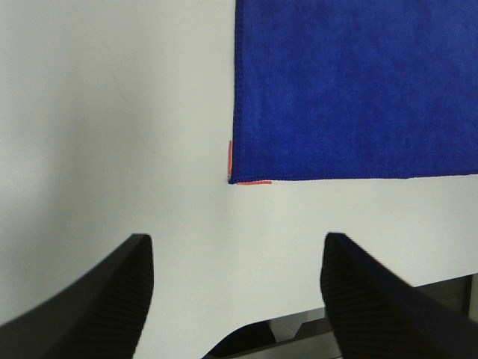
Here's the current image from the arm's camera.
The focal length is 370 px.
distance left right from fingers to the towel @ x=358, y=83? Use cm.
10.3 cm to the right

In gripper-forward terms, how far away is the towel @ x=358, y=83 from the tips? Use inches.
8.1 in

